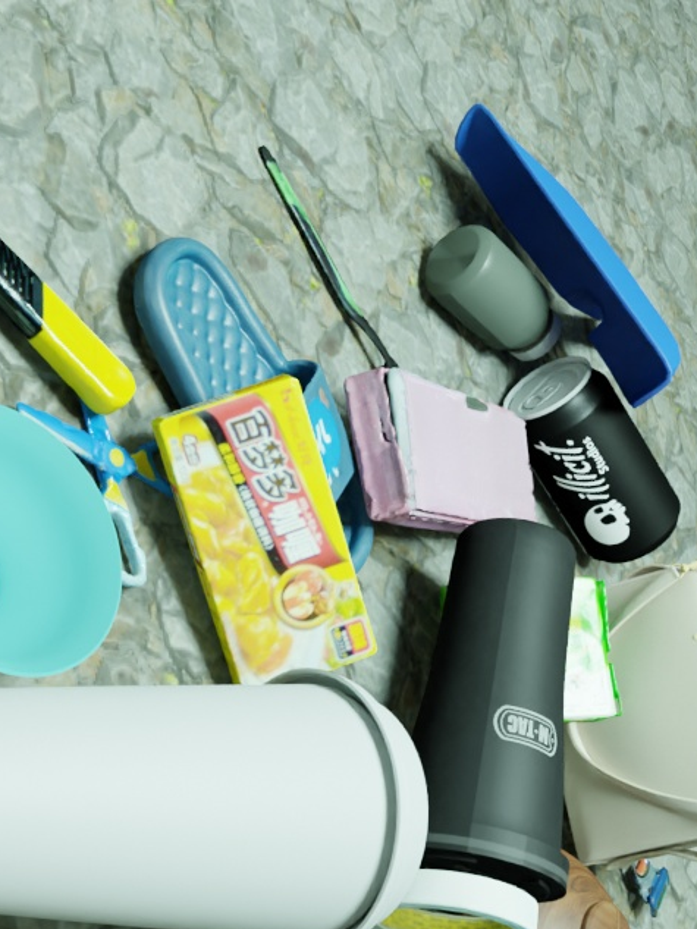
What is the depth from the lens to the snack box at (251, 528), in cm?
69.0
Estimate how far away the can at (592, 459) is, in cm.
99.6
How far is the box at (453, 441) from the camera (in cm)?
85.3
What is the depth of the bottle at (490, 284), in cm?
96.4
